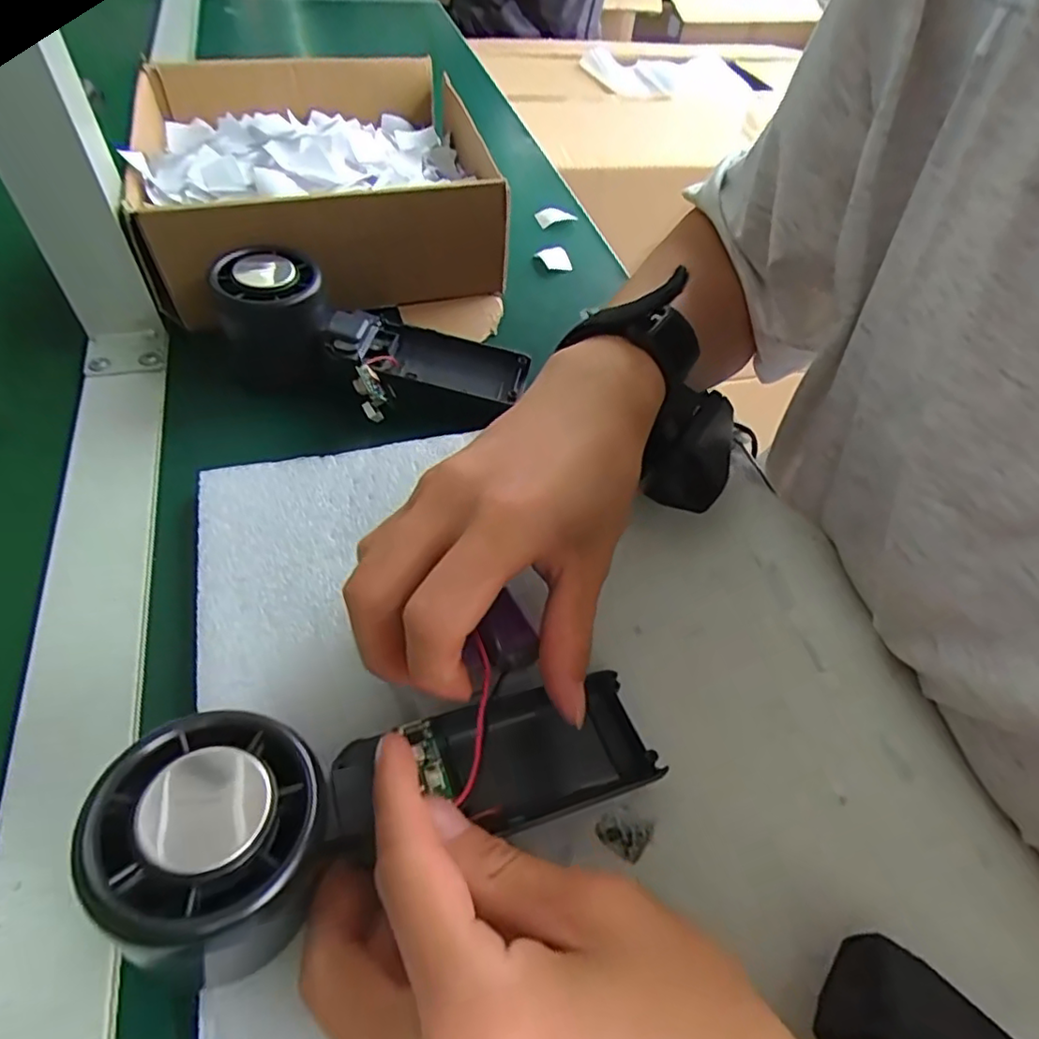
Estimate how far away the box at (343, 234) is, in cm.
41.3
